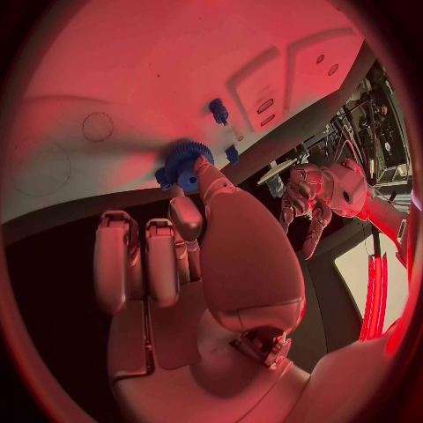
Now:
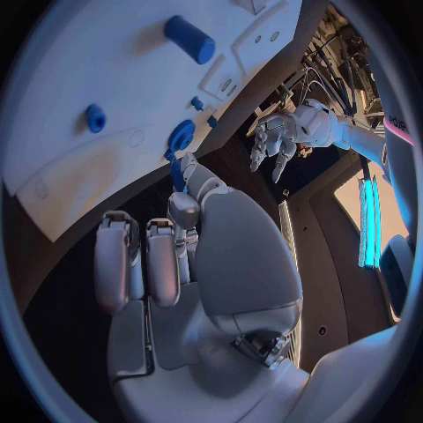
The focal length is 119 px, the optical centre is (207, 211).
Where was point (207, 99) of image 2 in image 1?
[235, 112]
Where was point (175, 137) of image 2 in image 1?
[174, 152]
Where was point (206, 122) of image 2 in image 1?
[224, 151]
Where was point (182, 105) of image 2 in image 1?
[197, 103]
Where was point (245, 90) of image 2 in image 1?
[277, 130]
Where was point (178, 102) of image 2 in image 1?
[188, 92]
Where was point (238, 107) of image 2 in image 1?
[262, 149]
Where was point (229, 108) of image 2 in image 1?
[253, 147]
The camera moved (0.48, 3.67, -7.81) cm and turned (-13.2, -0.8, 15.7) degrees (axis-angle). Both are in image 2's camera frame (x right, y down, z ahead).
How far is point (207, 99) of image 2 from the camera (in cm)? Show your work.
Match in image 1: (235, 112)
Lens distortion: too large to triangulate
Estimated depth ≈ 17.7 cm
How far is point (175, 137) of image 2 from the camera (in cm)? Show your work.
Match in image 1: (174, 152)
Lens distortion: too large to triangulate
Estimated depth ≈ 18.5 cm
